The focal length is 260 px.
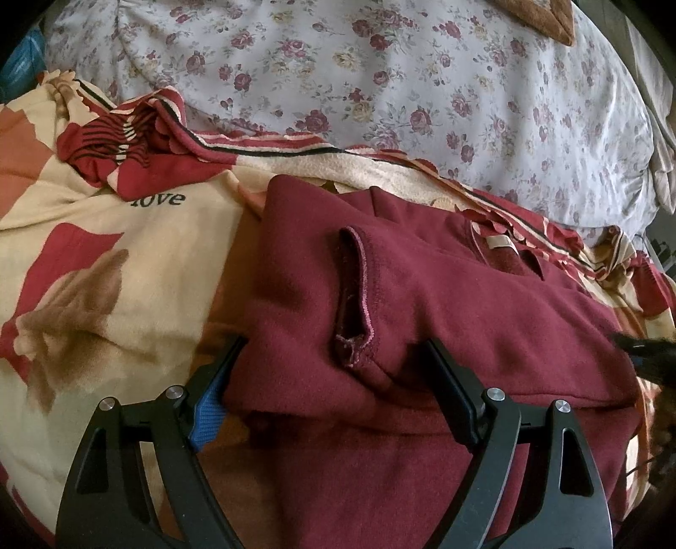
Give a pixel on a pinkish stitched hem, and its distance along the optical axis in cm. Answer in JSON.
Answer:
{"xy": [364, 295], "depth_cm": 9.7}

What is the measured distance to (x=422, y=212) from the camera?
214 mm

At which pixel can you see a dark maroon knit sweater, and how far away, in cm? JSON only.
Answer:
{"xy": [444, 304], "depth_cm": 12.0}

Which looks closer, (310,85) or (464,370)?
(464,370)

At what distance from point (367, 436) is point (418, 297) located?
2.53 inches

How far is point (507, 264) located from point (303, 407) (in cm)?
22.2

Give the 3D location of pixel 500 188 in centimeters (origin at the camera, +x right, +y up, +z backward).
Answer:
(21.0, 11.2, -26.7)

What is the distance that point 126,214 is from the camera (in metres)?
0.16

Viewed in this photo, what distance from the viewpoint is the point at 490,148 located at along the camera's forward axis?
0.805 feet

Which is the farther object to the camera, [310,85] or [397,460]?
[310,85]

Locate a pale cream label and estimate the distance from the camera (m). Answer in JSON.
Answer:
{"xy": [500, 242], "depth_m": 0.229}

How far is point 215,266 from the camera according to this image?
0.463ft

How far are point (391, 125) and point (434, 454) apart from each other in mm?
276

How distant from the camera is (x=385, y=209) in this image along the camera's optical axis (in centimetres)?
18.1

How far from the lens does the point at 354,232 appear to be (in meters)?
0.12

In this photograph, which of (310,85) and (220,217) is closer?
(220,217)

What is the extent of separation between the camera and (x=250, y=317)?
0.303 ft

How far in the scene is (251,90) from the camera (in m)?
0.21

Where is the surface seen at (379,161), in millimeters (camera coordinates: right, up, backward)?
(43, 111, -230)

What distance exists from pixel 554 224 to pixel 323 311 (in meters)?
0.40
